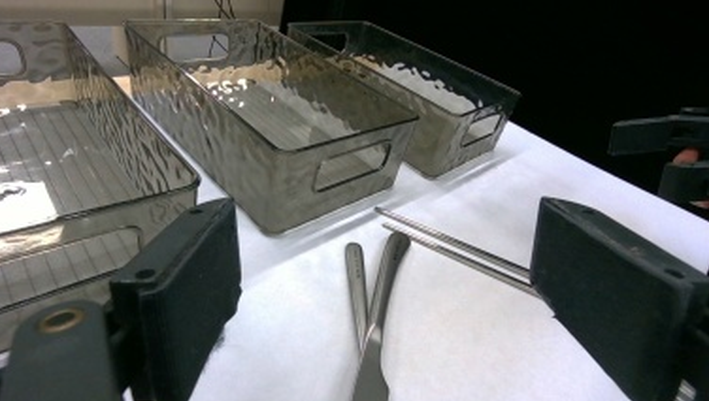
From where this photo was taken, how far away is point (17, 285), in centimeters? Answer in JSON.
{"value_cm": 23}
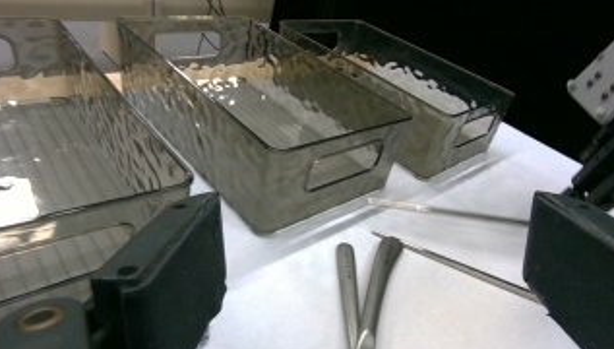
From where this photo was taken, how far away is point (423, 318), in centimeters? Answer in JSON.
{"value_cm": 28}
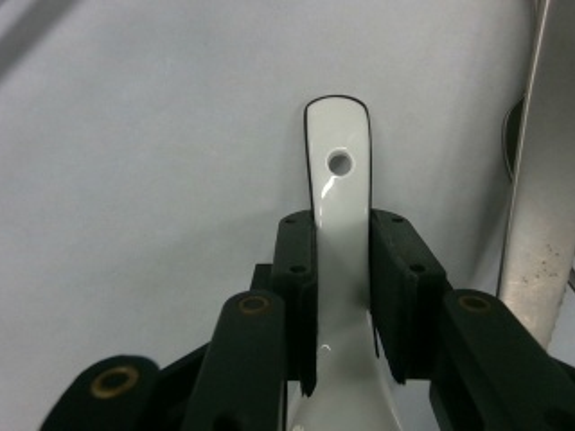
From where this photo was taken, how far away is point (63, 216), in centimeters? Answer in JSON.
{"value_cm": 11}
